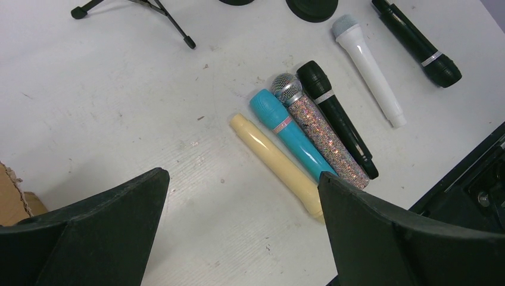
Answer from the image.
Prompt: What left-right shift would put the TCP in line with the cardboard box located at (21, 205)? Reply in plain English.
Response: Compared with the fingertips, the cardboard box located at (21, 205) sits off to the side by 19.4 cm left.

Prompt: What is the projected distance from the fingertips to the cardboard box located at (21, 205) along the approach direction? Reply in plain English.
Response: The forward offset of the cardboard box located at (21, 205) from the gripper's fingertips along the approach axis is 1.6 cm.

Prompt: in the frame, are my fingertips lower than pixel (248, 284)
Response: No.

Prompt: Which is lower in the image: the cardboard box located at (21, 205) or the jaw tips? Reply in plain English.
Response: In the image, the cardboard box located at (21, 205) appears lower than the jaw tips.

